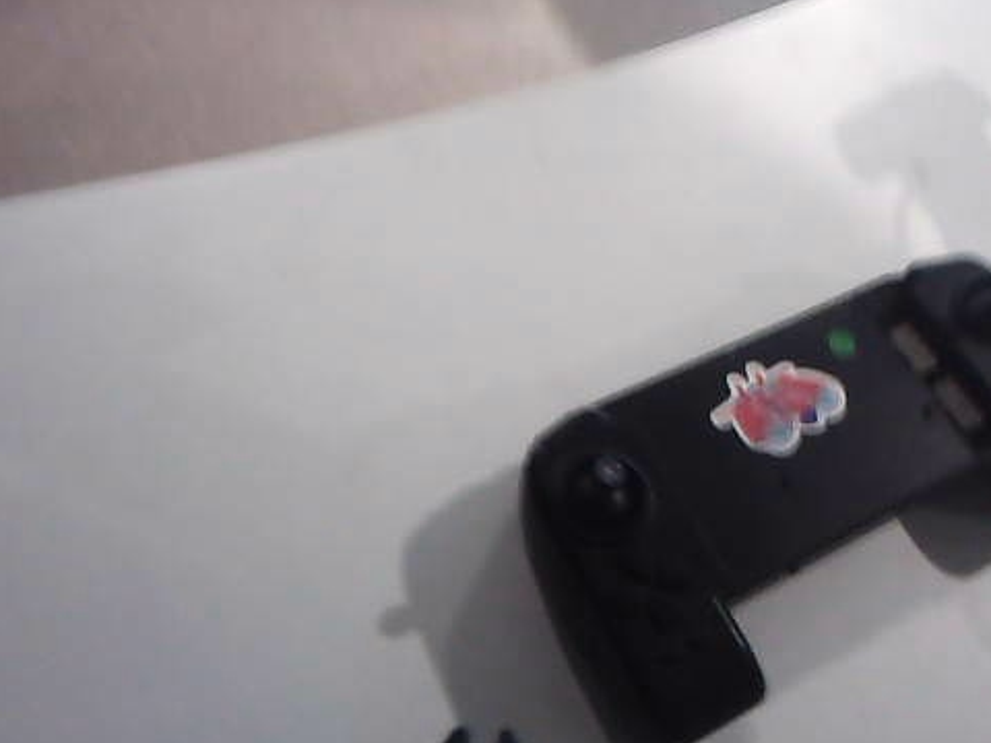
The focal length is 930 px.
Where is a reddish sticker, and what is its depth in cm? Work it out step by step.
Position in the image: (779, 403)
Endpoints: (726, 383), (824, 427)
Apparent size = sqrt((824 - 726)^2 + (427 - 383)^2) = 107 px
Physical size: about 3.8 cm
Depth = focal length * physical size / apparent size = 930 * 3.8 / 107 = 33.0 cm
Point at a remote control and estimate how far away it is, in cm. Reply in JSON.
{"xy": [682, 492], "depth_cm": 31.4}
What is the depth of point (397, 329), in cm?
36.0
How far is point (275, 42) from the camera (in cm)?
138.9
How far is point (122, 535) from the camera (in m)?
0.309
